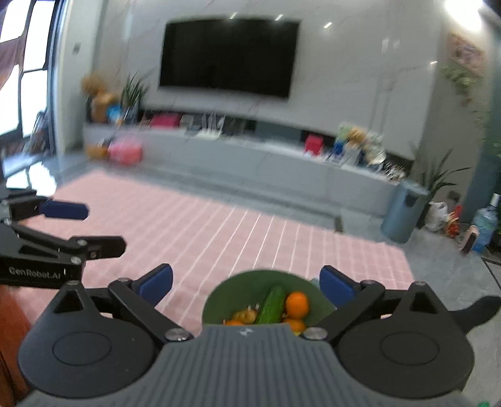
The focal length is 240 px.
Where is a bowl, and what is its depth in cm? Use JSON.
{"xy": [250, 288], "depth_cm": 36.9}
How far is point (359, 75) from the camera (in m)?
1.460
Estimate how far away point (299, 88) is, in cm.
165.4
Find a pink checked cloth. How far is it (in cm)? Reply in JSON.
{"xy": [219, 232], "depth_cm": 57.6}
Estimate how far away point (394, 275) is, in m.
0.494
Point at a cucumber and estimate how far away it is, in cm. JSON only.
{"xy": [272, 303], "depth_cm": 33.1}
